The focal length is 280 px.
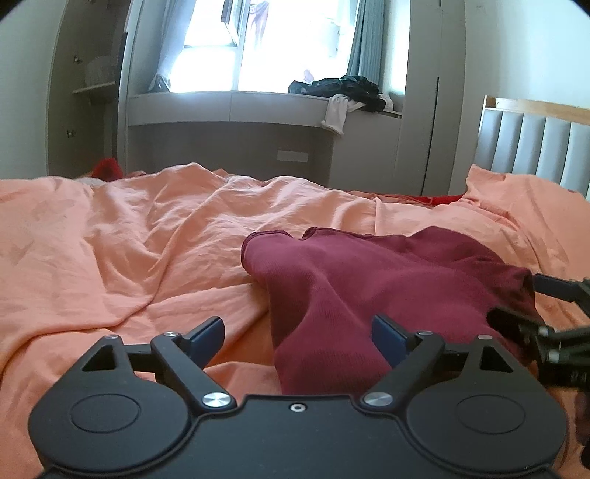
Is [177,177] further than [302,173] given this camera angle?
No

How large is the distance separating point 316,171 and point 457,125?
1227 mm

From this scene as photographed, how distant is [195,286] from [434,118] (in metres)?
2.10

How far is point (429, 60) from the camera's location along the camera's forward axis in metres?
1.51

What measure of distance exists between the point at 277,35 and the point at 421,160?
1734mm

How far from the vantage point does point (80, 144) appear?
1.46 meters

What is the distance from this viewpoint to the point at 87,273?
26.8cm

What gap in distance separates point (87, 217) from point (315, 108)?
1.52 metres

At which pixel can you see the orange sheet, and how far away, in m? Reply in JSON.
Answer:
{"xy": [129, 240], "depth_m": 0.369}

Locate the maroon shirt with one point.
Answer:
[368,287]

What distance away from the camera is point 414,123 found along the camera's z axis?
1.72m

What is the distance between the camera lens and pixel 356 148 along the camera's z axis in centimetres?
173.1

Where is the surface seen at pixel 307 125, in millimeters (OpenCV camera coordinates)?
(42, -833, 1628)

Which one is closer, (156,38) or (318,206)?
(318,206)

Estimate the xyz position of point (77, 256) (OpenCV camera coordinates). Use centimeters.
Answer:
(-29.7, 0.1, 28.0)

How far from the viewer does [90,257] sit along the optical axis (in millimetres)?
310

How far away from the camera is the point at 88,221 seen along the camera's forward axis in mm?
433

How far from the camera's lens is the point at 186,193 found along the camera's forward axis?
21.86 inches

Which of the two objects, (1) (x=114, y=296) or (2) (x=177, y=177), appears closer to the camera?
(1) (x=114, y=296)
